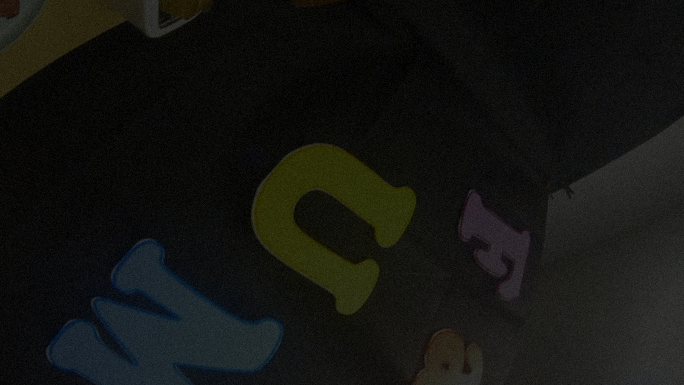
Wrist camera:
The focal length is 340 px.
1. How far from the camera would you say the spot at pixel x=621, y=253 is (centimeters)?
146.4
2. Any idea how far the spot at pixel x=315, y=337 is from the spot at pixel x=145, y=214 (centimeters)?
35.2
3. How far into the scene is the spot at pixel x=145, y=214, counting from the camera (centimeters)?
45.8
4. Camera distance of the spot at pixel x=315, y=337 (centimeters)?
53.4
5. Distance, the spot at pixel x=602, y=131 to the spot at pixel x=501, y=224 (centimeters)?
57.4
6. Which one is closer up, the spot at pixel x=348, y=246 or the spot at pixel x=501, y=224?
spot at pixel x=348, y=246
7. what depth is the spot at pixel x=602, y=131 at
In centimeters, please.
90.4
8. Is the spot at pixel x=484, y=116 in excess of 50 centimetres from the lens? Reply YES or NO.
YES
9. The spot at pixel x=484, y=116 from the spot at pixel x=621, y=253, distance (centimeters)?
156.2
